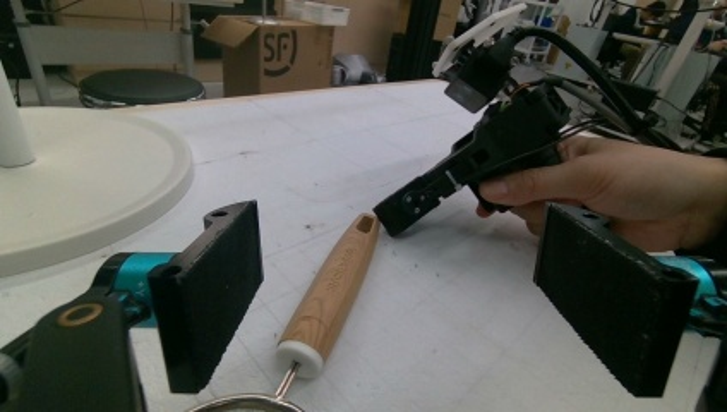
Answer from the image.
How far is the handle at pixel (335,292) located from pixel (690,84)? 3535 mm
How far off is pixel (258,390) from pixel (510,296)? 151 mm
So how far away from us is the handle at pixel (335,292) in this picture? 180 mm
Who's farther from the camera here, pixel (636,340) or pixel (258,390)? pixel (258,390)
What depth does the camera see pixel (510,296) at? 224 mm
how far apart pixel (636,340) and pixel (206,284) 82 mm
